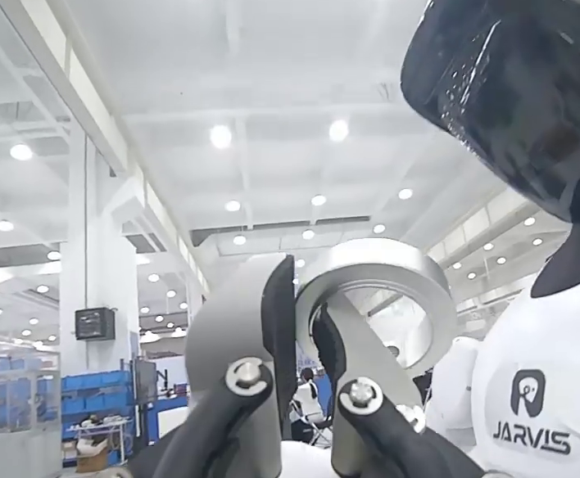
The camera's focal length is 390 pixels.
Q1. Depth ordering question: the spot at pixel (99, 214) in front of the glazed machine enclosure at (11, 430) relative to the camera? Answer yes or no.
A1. no

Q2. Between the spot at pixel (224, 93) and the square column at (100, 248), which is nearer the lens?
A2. the spot at pixel (224, 93)

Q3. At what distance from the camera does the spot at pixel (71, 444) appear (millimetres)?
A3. approximately 6067 mm

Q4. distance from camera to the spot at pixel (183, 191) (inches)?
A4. approximately 301.1 in

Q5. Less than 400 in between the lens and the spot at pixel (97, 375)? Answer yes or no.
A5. yes

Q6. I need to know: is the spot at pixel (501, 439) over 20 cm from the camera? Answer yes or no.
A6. yes

